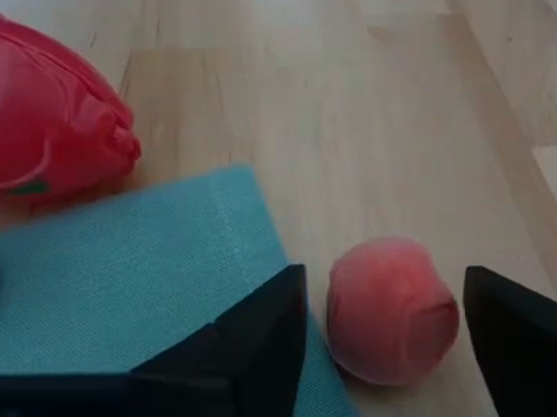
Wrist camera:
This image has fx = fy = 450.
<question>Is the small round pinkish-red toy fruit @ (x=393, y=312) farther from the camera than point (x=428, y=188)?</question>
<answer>no</answer>
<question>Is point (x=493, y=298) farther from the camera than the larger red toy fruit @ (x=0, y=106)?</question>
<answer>no</answer>
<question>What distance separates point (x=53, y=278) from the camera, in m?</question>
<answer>around 0.127 m</answer>
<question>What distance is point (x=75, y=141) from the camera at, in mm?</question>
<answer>around 119 mm</answer>
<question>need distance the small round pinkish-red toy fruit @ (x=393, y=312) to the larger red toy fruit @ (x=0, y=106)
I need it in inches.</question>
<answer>around 3.9 in</answer>
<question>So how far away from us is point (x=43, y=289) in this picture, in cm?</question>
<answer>around 12.5 cm</answer>
